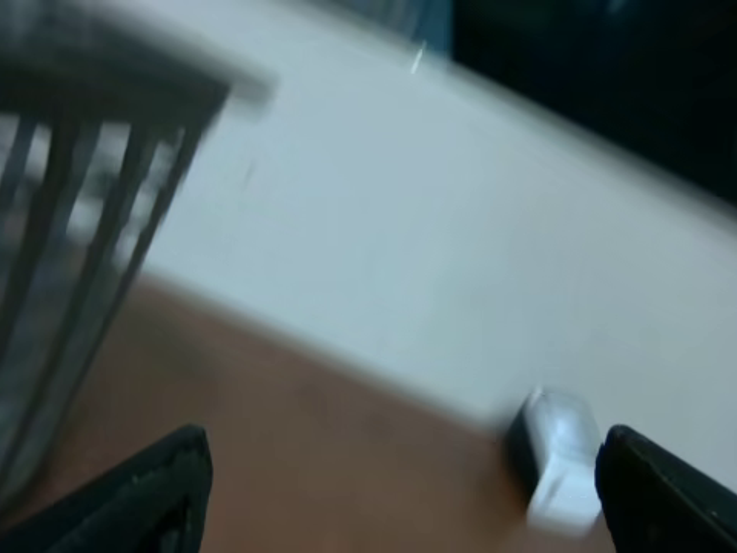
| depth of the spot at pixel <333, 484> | 45.9cm |
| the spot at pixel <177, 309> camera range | 63.7cm |
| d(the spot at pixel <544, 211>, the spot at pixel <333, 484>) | 39.0cm |
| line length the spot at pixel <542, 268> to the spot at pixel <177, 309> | 45.9cm |
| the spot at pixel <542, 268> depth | 61.0cm |
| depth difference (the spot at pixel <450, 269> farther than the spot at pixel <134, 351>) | 10.1cm |
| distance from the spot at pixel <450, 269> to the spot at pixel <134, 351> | 36.4cm |
